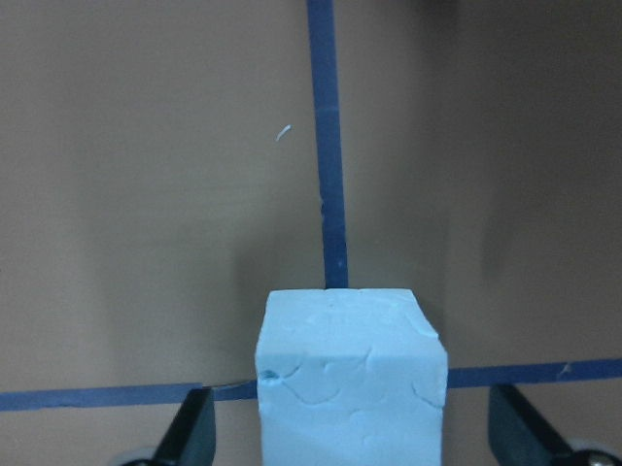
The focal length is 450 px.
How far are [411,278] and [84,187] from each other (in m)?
0.14

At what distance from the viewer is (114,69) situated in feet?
0.58

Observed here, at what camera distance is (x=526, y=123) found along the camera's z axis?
0.591ft

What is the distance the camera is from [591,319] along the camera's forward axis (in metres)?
0.20

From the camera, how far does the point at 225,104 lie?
18.0cm

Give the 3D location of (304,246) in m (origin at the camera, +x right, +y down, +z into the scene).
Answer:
(-0.004, 0.005, 0.192)

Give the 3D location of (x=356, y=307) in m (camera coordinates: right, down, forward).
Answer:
(0.017, 0.028, 0.177)

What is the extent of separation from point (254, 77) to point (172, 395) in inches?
5.77

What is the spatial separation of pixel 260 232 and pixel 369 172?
0.05 m

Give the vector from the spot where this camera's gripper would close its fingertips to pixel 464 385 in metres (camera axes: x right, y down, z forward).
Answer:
(0.056, 0.012, 0.046)

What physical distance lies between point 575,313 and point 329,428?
0.13 m

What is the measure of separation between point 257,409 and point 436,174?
13.4cm

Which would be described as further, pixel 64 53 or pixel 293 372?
pixel 64 53

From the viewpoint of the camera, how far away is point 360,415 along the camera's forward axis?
0.465 ft

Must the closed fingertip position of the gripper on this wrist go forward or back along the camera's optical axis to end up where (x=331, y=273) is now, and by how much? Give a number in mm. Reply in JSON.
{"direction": "forward", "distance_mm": 35}

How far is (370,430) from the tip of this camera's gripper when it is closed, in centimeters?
1.9

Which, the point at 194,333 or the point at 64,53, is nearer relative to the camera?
the point at 64,53

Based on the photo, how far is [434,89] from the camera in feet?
0.58

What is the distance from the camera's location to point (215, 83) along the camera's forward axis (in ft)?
0.58

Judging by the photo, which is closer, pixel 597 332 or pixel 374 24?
pixel 374 24

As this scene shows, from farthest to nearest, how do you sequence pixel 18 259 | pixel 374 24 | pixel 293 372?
1. pixel 18 259
2. pixel 374 24
3. pixel 293 372

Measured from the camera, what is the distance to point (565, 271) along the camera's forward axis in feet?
0.64

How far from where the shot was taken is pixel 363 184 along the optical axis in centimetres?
18.6

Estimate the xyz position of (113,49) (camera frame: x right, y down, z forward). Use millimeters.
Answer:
(-78, -72, 175)

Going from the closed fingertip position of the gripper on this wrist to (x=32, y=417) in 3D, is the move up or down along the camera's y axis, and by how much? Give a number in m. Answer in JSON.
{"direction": "down", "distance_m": 0.029}

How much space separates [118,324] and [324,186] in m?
0.11

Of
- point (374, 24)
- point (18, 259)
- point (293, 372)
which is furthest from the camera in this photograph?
point (18, 259)
